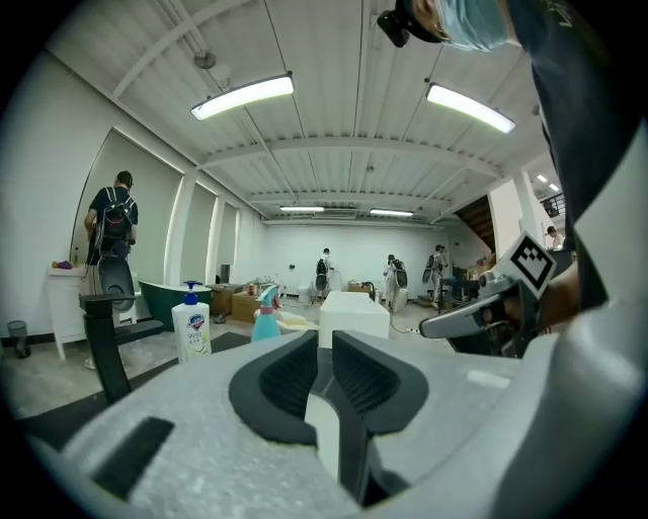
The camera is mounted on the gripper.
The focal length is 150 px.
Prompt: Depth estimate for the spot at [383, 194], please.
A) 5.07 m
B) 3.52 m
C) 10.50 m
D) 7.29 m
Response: B

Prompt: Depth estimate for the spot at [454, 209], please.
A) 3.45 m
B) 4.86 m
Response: A

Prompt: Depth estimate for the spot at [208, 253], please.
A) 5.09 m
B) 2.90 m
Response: B

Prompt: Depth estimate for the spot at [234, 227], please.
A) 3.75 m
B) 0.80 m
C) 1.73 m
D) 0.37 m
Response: A

